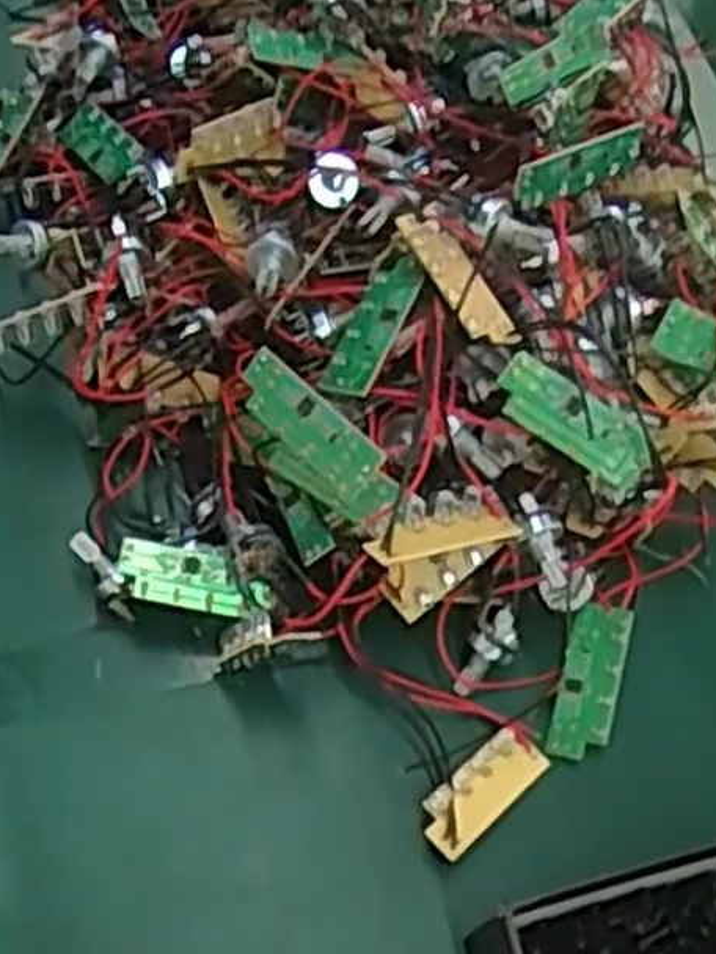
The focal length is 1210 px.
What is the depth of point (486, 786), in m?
0.349
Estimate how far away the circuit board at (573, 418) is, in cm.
33.3
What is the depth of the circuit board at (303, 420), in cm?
33.9
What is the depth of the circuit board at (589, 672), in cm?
37.2
